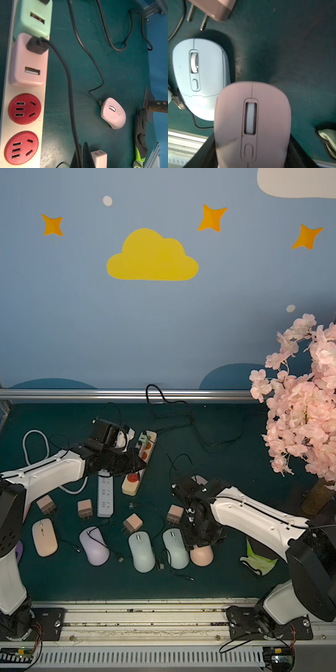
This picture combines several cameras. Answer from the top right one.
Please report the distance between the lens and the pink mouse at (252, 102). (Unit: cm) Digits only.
6.9
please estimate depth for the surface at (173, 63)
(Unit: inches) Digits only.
3.8
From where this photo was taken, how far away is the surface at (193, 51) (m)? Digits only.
0.089
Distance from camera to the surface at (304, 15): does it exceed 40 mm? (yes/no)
Yes
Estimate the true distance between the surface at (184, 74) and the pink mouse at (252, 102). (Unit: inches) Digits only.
3.1
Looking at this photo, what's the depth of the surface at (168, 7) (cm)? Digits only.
9.2
